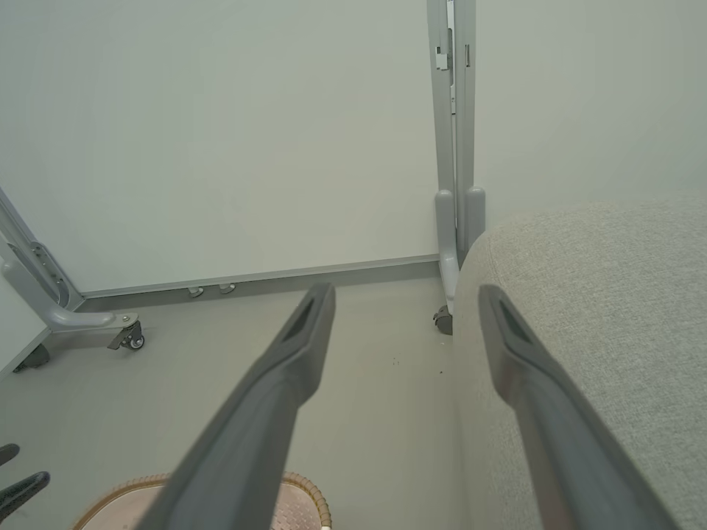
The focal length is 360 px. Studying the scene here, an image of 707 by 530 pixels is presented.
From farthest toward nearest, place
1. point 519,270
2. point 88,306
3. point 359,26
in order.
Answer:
point 88,306 > point 359,26 > point 519,270

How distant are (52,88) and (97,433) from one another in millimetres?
659

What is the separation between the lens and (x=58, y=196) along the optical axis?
2.779 ft

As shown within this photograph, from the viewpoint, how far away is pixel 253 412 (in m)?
0.072

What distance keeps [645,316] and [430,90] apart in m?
0.561

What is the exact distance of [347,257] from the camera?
0.872 m

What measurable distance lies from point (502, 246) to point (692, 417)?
22.9 centimetres

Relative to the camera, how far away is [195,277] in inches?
37.15

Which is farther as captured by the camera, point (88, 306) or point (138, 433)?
point (88, 306)

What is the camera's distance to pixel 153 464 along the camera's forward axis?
62.9 cm

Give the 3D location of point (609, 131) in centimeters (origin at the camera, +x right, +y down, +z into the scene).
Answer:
(49.9, -26.2, 64.5)

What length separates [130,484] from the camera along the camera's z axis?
431mm

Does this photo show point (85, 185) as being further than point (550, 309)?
Yes

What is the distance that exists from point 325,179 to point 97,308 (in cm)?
74.3

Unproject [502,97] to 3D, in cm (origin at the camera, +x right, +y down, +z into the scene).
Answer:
(27.8, -31.3, 64.1)

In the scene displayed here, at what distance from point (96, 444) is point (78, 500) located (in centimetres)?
10.3

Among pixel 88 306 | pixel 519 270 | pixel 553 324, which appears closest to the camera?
pixel 553 324

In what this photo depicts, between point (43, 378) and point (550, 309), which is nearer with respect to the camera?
point (550, 309)

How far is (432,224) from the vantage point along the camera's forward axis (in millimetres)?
804

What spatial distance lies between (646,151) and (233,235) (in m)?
0.904

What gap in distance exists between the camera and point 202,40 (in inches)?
25.58

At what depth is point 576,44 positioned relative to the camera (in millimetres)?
580

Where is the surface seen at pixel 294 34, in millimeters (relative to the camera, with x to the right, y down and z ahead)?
(-100, -401, 630)
